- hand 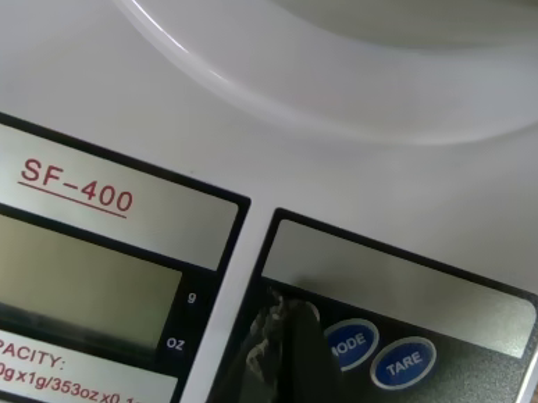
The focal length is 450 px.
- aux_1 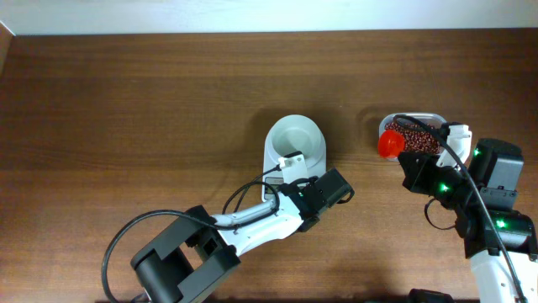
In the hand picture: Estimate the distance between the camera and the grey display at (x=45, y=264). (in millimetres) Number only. 92
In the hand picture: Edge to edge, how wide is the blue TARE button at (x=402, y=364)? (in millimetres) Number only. 11
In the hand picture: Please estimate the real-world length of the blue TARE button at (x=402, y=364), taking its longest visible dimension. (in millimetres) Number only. 16
